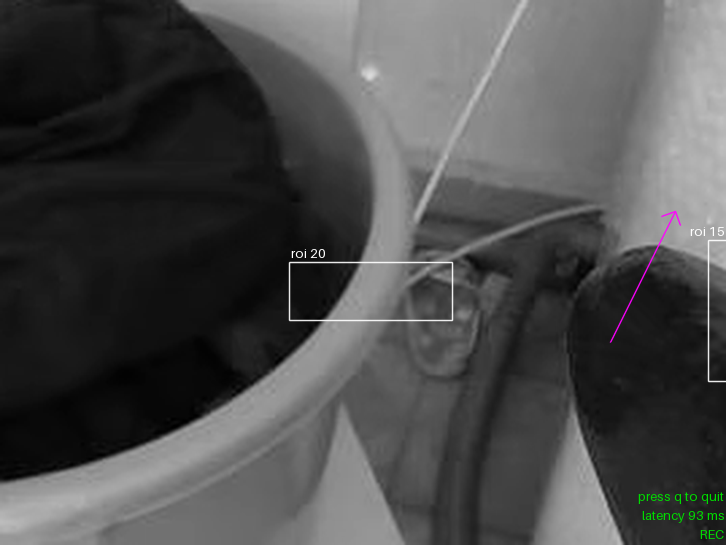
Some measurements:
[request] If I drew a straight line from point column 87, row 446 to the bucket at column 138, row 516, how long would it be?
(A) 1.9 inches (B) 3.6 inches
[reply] (A) 1.9 inches
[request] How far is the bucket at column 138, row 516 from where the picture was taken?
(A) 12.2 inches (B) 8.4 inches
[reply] (A) 12.2 inches
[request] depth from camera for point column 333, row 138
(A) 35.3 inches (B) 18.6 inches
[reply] (B) 18.6 inches
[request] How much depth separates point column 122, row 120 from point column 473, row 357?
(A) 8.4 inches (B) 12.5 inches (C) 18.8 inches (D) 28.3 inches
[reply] (D) 28.3 inches
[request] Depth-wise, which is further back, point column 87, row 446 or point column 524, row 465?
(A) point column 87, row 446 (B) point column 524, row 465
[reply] (B) point column 524, row 465
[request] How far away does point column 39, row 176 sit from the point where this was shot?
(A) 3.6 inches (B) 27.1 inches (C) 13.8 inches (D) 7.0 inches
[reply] (C) 13.8 inches
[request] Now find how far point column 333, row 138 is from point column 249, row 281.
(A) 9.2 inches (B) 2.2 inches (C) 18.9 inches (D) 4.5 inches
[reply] (D) 4.5 inches
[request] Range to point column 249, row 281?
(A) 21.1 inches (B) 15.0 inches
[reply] (B) 15.0 inches
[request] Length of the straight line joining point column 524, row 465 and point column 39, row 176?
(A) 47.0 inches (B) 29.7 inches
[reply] (B) 29.7 inches
